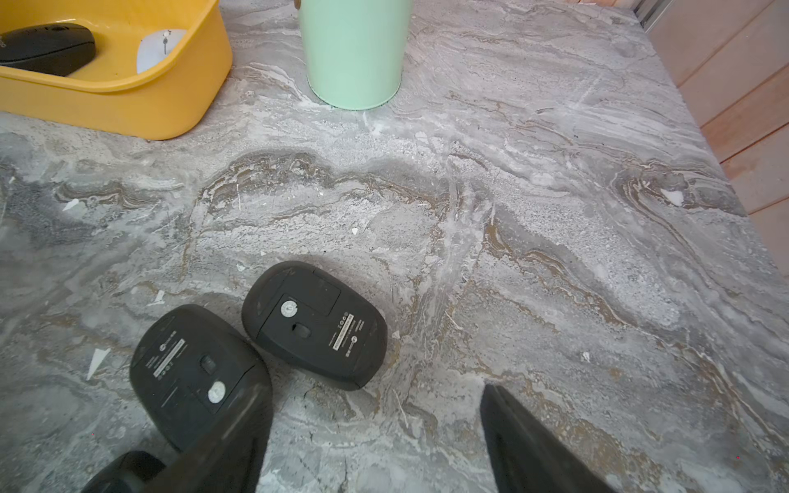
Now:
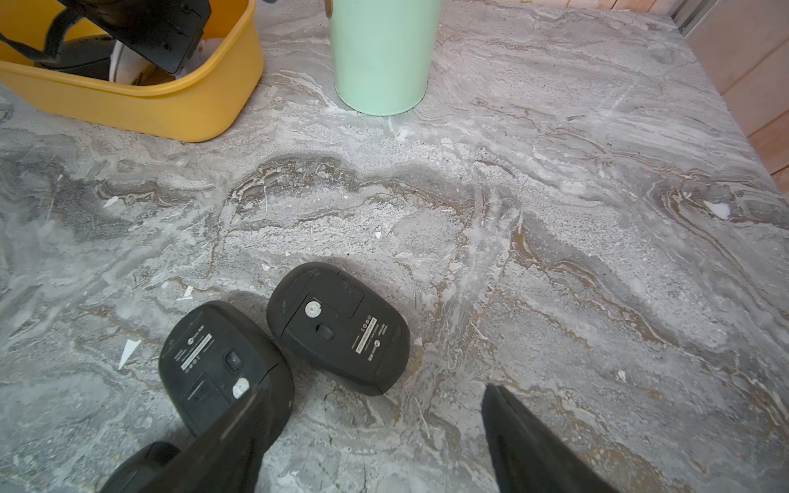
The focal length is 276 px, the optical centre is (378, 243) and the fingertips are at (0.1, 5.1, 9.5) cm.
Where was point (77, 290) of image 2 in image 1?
[37, 300]
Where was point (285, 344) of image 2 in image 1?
[262, 345]
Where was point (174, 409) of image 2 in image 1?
[148, 417]
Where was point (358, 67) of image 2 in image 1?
[331, 60]
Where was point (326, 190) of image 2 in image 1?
[301, 187]
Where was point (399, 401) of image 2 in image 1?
[378, 393]
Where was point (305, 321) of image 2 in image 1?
[282, 321]
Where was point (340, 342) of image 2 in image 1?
[317, 339]
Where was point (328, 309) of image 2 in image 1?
[304, 308]
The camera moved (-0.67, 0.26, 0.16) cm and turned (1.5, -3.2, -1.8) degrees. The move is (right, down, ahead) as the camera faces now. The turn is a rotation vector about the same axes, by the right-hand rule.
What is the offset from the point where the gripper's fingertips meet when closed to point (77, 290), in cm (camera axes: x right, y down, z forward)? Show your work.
Match in image 1: (37, 300)
Lens distortion: small
Without the rotation = (37, 300) rotated by (-1.5, 3.2, 1.8) degrees = (70, 294)
Shift in x = 70 - 77 = -7 px, too small to triangulate
Estimated depth ~ 21.7 cm
Right of the camera ~ -23.7 cm
Down from the camera ~ 3.5 cm
From the fingertips = (right, down, depth) - fingertips = (-23.7, 3.5, 21.7) - (0.1, 5.1, 9.5) = (-23.8, -1.6, 12.2) cm
Would the fingertips close on that exact spot? no
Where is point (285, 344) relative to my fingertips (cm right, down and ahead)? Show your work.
Match in image 1: (262, 345)
Lens distortion: small
Without the rotation = (262, 345) rotated by (-1.5, 3.2, 1.8) degrees = (276, 348)
Shift in x = 276 - 285 = -9 px, too small to triangulate
Estimated depth ~ 17.6 cm
Right of the camera ~ -5.9 cm
Down from the camera ~ 6.1 cm
From the fingertips = (right, down, depth) - fingertips = (-5.9, 6.1, 17.6) - (0.1, 5.1, 9.5) = (-6.0, 1.0, 8.1) cm
Would the fingertips close on that exact spot? no
